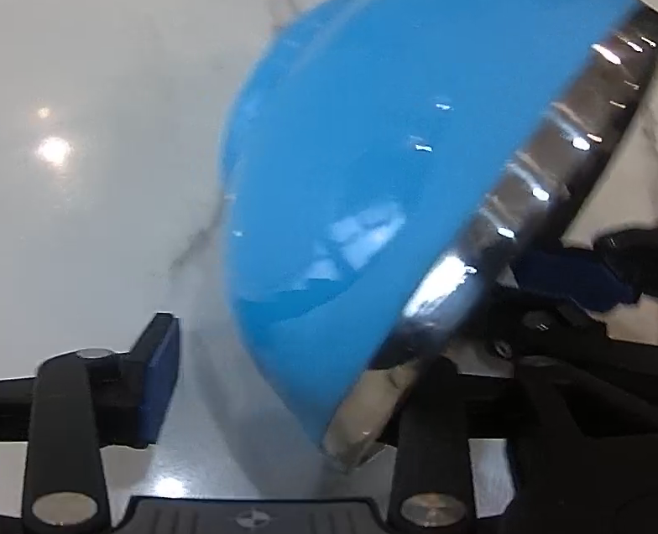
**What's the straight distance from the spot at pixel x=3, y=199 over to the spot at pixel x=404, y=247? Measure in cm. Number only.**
15.3

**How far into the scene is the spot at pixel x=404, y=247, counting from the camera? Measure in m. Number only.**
0.084

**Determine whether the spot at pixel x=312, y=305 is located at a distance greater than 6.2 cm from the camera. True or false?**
True

